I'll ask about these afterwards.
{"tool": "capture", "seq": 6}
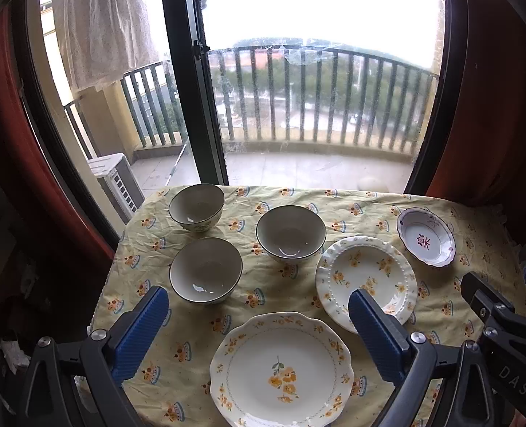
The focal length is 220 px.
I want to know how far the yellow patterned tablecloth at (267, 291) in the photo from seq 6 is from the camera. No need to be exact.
approx. 40cm

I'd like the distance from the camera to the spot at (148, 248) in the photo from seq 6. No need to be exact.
approx. 47cm

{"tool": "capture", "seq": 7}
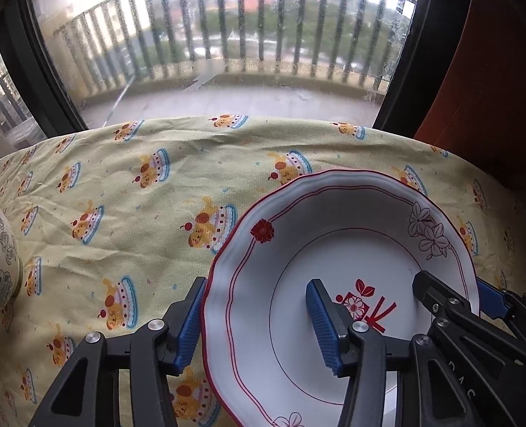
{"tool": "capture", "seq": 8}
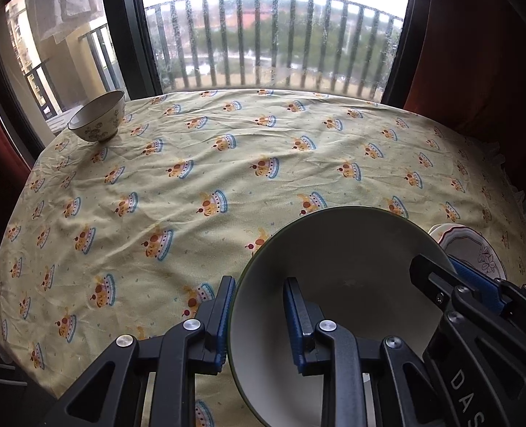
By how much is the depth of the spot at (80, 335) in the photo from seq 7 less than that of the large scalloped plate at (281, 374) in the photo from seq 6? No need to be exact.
18cm

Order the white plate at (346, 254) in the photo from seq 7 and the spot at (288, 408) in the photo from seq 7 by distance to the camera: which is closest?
the spot at (288, 408) in the photo from seq 7

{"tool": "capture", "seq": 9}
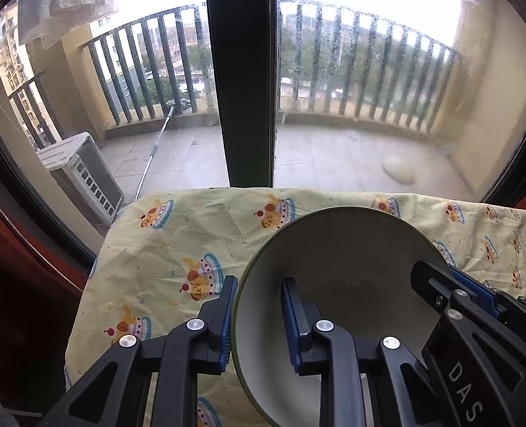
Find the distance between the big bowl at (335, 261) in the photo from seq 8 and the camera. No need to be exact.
approx. 12cm

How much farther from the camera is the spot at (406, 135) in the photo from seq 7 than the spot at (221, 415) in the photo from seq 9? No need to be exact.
24cm

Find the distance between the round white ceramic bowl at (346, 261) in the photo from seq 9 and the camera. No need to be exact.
approx. 13cm

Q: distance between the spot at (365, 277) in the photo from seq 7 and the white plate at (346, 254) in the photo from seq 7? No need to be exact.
approx. 2cm

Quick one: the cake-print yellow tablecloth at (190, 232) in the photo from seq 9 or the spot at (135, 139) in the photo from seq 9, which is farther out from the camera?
the spot at (135, 139) in the photo from seq 9

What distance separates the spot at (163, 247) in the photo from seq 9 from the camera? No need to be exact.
approx. 18cm

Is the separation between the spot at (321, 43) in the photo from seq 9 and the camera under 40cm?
yes

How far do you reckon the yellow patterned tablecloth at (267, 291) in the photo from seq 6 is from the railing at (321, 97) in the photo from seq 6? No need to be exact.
approx. 55cm

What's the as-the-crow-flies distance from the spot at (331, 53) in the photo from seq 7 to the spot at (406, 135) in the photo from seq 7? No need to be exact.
approx. 152cm

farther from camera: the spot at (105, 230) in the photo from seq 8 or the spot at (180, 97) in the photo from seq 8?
the spot at (180, 97) in the photo from seq 8

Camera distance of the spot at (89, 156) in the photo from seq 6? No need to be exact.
approx. 197cm

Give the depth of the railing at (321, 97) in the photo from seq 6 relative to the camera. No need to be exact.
approx. 59cm

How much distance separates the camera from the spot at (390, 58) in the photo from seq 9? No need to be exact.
approx. 25cm

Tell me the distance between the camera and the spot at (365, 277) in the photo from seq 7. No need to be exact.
approx. 13cm

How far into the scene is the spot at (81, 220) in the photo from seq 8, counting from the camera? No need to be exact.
approx. 24cm

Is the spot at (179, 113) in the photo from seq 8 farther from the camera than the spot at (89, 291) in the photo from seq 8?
yes

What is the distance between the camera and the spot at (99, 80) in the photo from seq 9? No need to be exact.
approx. 137cm

